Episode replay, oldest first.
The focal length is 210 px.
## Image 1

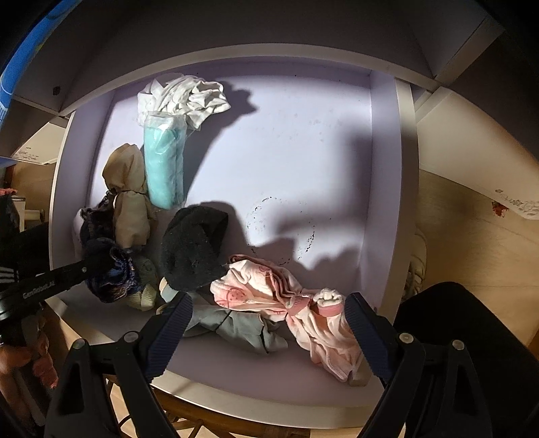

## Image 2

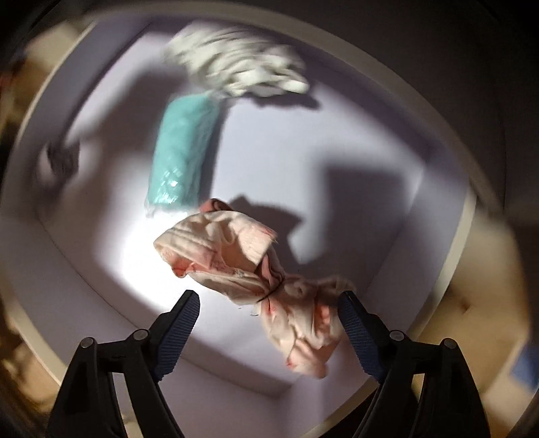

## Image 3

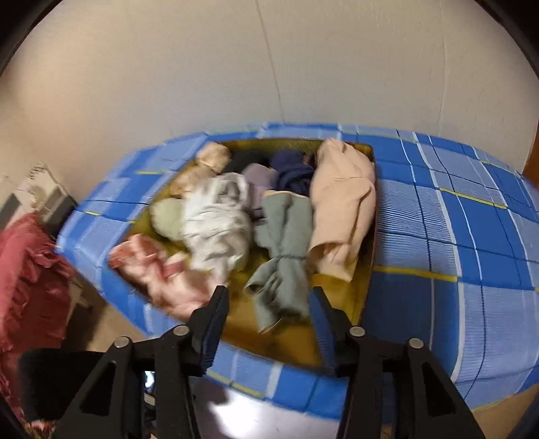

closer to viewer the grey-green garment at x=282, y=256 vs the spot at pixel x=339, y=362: the spot at pixel x=339, y=362
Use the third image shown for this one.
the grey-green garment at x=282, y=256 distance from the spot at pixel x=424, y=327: 0.163 metres
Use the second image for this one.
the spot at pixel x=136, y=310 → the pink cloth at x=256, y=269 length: 0.155 metres
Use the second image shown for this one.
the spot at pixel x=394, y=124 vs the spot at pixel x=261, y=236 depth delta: 0.043 metres
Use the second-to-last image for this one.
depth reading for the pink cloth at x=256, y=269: 0.114 metres
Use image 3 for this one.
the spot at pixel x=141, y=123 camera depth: 0.610 metres
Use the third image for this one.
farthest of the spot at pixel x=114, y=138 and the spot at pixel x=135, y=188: the spot at pixel x=114, y=138
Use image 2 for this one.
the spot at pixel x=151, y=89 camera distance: 0.147 metres
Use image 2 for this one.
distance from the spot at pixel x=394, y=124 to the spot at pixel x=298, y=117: 0.100 metres
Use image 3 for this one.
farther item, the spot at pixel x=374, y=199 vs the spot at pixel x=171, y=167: the spot at pixel x=171, y=167
